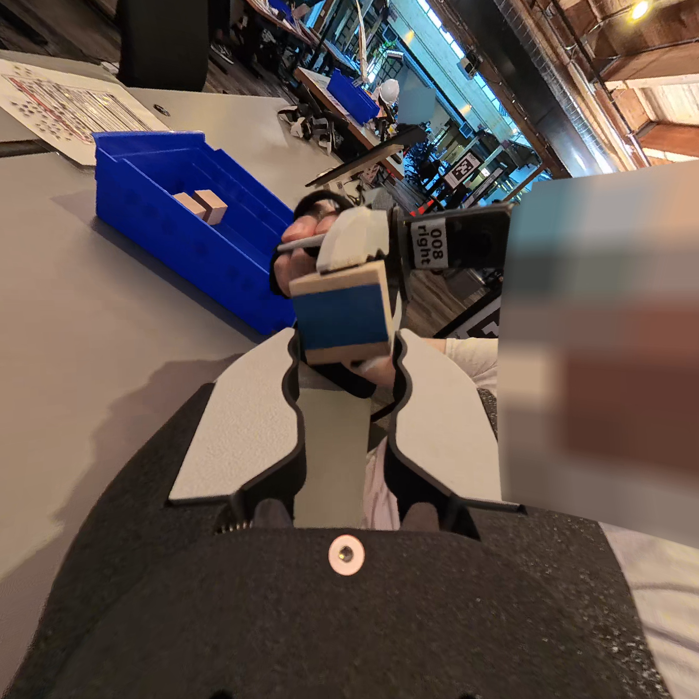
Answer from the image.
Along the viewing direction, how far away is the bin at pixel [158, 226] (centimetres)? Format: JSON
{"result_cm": 36.4}

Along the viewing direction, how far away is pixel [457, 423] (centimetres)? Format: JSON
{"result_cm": 8.0}

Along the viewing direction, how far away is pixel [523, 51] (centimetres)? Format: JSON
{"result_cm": 440.7}

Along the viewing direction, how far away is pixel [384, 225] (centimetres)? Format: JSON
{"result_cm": 18.5}

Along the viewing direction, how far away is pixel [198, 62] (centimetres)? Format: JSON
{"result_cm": 108.1}

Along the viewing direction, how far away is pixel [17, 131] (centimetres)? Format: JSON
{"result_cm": 37.3}

